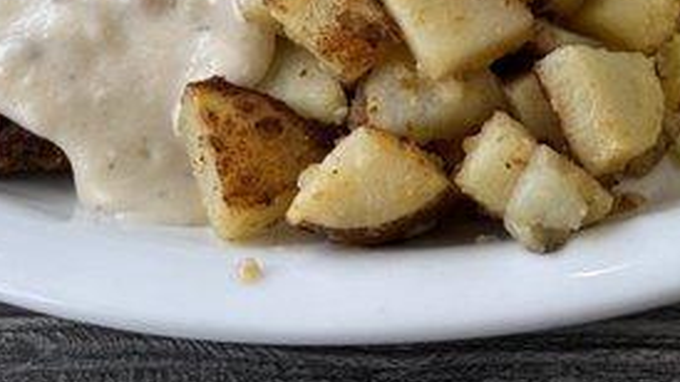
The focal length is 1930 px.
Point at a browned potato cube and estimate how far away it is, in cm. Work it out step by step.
Location: (371, 192)
Edges: (291, 202), (450, 182)
Size in the image = sqrt((450 - 291)^2 + (202 - 182)^2) = 160 px
Physical size ≈ 3.5 cm
Depth = focal length * physical size / size in the image = 1930 * 3.5 / 160 = 42.2 cm
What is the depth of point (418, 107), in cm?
43.5
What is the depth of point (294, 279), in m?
0.41
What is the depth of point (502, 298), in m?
0.40
